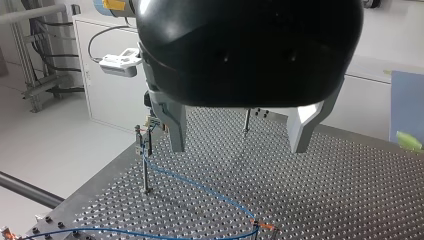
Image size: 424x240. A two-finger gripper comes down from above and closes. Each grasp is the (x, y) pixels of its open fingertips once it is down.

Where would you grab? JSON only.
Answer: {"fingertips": [[133, 137], [153, 142]]}

